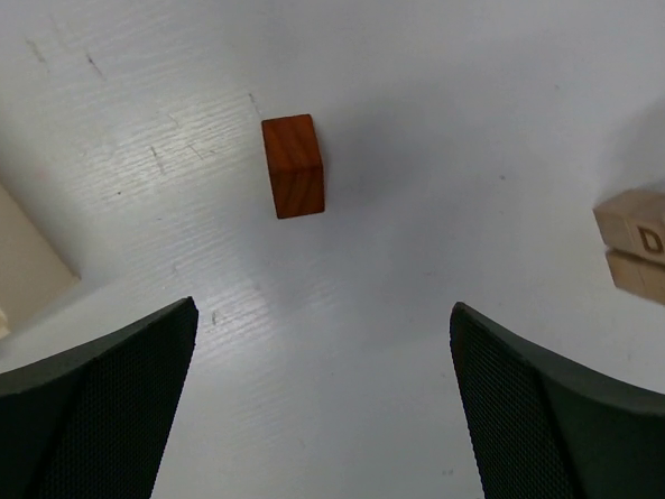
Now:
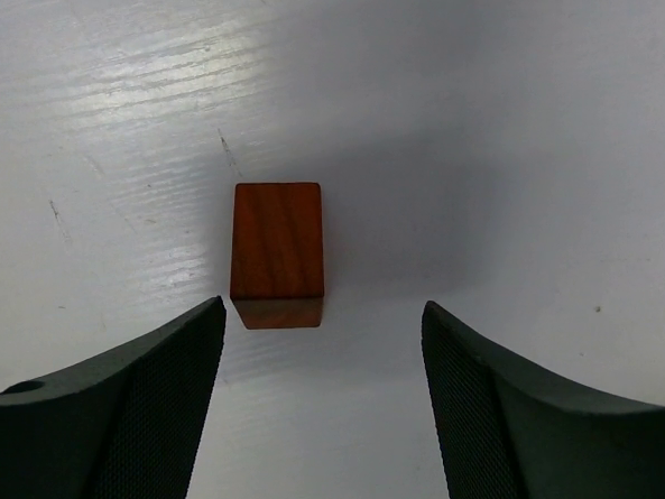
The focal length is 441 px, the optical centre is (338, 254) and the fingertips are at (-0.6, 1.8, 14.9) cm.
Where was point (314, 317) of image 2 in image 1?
[320, 198]
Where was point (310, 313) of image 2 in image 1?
[316, 192]
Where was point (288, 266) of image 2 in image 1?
[301, 155]
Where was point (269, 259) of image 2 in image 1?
[288, 154]
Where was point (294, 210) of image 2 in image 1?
[298, 129]
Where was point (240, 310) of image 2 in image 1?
[275, 191]
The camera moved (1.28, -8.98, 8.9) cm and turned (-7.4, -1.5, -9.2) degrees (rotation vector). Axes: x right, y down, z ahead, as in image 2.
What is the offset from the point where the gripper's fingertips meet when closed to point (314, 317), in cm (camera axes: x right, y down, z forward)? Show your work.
Match in image 1: (320, 198)
Lens distortion: small
Without the rotation = (320, 198) rotated by (7.4, 1.5, 9.2) degrees = (345, 138)
Parallax in y = 138 − 317 = -179 px
Pixels from centre = 138 − 254 = -116 px
Depth = (focal length × move down − pixels from centre × move ahead) / parallax = (441 × (-8.98) − (-116) × 8.9) / (-179) = (-3960.18 − (-1032.4)) / (-179) = -2927.78 / (-179) = 16.4 cm
Right of the camera = (x − centre x) × depth / focal length = (314 − 338) × 16.4 / 441 = -0.9 cm
Down from the camera = (y − centre y) × depth / focal length = (317 − 254) × 16.4 / 441 = 2.3 cm
From the fingertips = (right, down, depth) − fingertips = (-0.9, 2.3, 16.4) − (-0.6, 1.8, 14.9) = (-0.3, 0.5, 1.5) cm
Between the fingers? maybe
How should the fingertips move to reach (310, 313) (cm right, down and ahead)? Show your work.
Match in image 1: (316, 192)
Lens distortion: small
Without the rotation = (316, 192) rotated by (7.4, 1.5, 9.2) degrees = (342, 131)
Parallax in y = 131 − 313 = -182 px
Pixels from centre = 131 − 254 = -123 px
Depth = (focal length × move down − pixels from centre × move ahead) / parallax = (441 × (-8.98) − (-123) × 8.9) / (-182) = (-3960.18 − (-1094.7)) / (-182) = -2865.48 / (-182) = 15.7 cm
Right of the camera = (x − centre x) × depth / focal length = (310 − 338) × 15.7 / 441 = -1.0 cm
Down from the camera = (y − centre y) × depth / focal length = (313 − 254) × 15.7 / 441 = 2.1 cm
From the fingertips = (right, down, depth) − fingertips = (-1.0, 2.1, 15.7) − (-0.6, 1.8, 14.9) = (-0.4, 0.3, 0.8) cm
Between the fingers? yes
